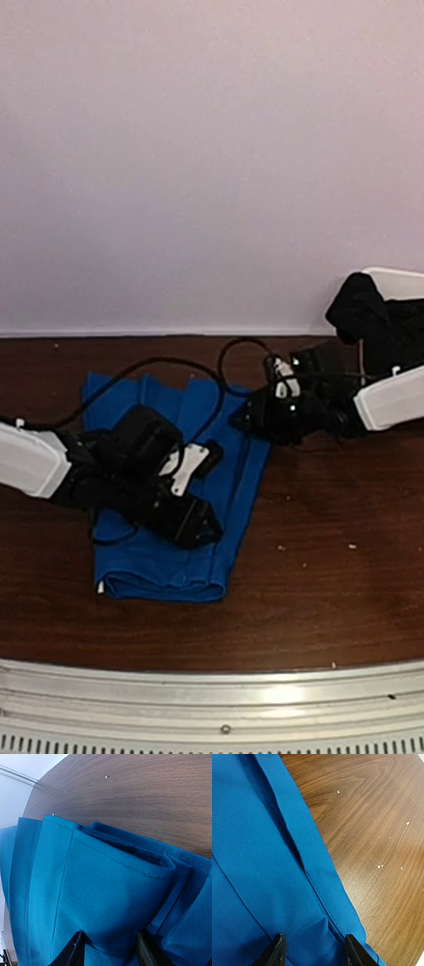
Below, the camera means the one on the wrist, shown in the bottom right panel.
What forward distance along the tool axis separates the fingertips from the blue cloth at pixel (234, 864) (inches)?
around 0.8 in

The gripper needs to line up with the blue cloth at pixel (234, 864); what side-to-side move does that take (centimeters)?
left: 5.5 cm

